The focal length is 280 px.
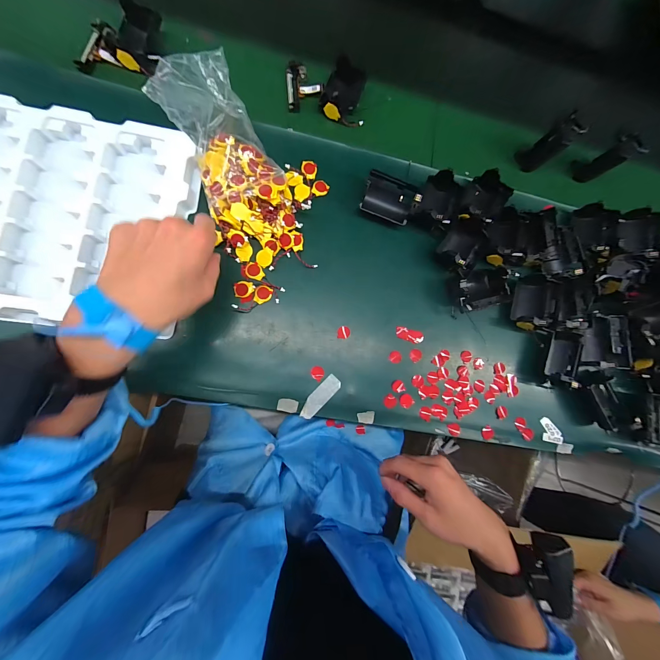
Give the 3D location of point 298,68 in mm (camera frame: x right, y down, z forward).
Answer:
(-44, -364, 394)

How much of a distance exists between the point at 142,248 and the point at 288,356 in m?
0.186

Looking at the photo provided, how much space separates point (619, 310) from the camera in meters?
0.385

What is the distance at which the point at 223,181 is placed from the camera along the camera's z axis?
32.5 centimetres

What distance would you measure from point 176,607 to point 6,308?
0.329 meters

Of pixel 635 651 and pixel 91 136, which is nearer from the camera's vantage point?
pixel 91 136

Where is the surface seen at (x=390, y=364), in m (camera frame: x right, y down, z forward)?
(0.078, 0.044, 0.364)

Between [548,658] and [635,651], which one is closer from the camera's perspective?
[548,658]

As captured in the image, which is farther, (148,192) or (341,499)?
(341,499)

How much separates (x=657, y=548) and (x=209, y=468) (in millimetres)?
932

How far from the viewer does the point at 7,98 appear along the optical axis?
311 millimetres

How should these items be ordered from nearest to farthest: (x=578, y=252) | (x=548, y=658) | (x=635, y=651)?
(x=548, y=658)
(x=578, y=252)
(x=635, y=651)

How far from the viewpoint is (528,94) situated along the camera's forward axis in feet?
2.655

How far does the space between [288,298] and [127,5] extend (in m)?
0.418

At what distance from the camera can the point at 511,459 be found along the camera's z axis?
2.636 feet

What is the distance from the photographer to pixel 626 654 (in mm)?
542

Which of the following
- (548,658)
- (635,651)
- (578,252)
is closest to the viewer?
(548,658)

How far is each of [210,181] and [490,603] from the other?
59.2cm

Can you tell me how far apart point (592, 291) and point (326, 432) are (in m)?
0.444

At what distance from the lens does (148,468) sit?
721mm

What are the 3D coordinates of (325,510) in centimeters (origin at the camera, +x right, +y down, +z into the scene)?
(-0.7, 24.4, 38.2)

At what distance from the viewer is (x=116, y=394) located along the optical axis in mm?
276

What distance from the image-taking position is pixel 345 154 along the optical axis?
1.253 ft
